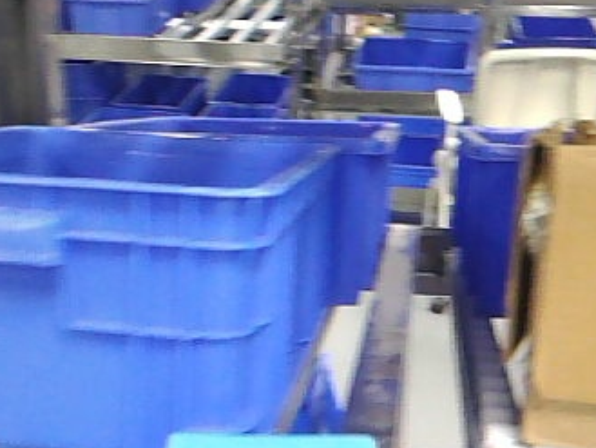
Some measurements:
Query: Depth reading at the point at (x=595, y=441) in metres?
Result: 0.51 meters
Query: Depth reading at the point at (x=13, y=120) in metres?
Result: 0.91 meters
Query: Depth reading at the point at (x=191, y=156) in metres?
Result: 0.85 meters
Query: Depth reading at the point at (x=230, y=311) in metres?
Result: 0.44 meters
